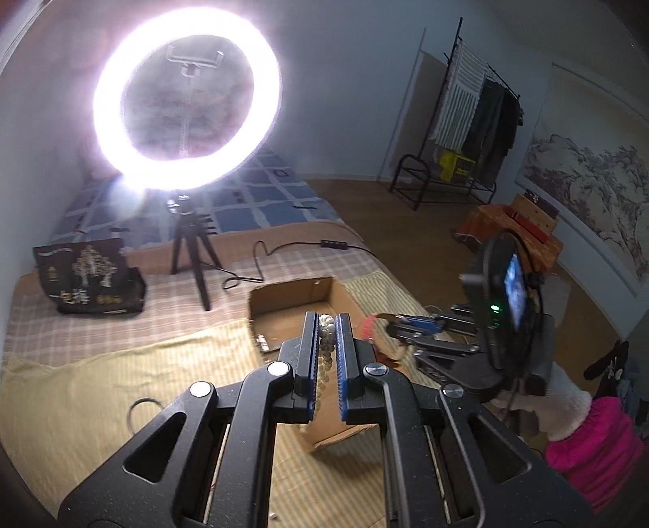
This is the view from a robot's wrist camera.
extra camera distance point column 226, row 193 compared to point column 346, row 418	735 mm
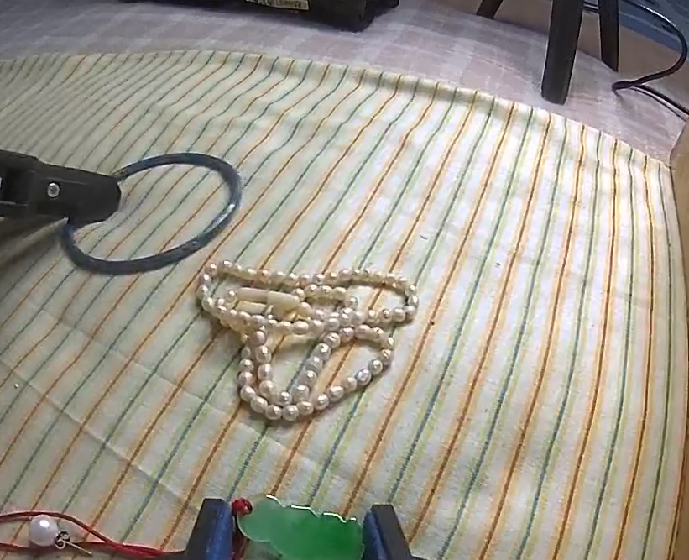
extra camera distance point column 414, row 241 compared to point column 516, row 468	52 mm
